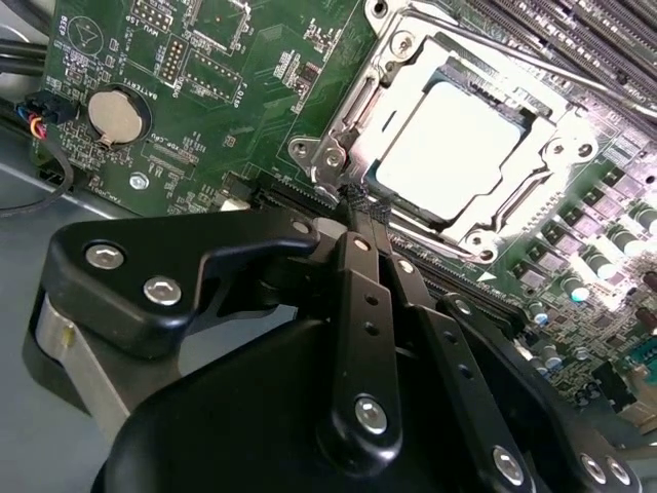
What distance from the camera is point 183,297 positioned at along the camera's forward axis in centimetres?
7.3

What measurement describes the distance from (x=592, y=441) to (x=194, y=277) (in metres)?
0.088

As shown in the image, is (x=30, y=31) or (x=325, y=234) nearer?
(x=325, y=234)

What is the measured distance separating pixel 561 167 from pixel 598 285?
0.224ft

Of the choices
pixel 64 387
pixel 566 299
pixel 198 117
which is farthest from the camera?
pixel 566 299

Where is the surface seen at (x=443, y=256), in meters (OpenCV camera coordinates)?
(0.052, 0.005, 0.182)

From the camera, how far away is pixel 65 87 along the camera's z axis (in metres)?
0.151

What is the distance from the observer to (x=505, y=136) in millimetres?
146

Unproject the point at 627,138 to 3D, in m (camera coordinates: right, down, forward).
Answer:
(0.113, -0.040, 0.151)

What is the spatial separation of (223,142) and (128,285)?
10.2 centimetres

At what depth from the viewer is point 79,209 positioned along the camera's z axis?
167 millimetres

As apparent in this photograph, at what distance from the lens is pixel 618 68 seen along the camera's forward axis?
0.138 metres

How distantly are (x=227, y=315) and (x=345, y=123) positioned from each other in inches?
3.25

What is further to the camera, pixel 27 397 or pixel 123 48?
pixel 27 397

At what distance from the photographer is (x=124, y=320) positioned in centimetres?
6.7

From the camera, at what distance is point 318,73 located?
0.145 metres

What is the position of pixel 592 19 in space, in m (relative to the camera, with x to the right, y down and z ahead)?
(0.086, -0.073, 0.130)

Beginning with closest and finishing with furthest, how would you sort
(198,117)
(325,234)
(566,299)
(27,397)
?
(325,234) < (198,117) < (566,299) < (27,397)

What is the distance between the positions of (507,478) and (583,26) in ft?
0.457

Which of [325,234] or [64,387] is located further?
[325,234]

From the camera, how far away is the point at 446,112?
142mm

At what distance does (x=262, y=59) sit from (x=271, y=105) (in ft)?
0.053

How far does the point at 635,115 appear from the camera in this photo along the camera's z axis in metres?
0.146
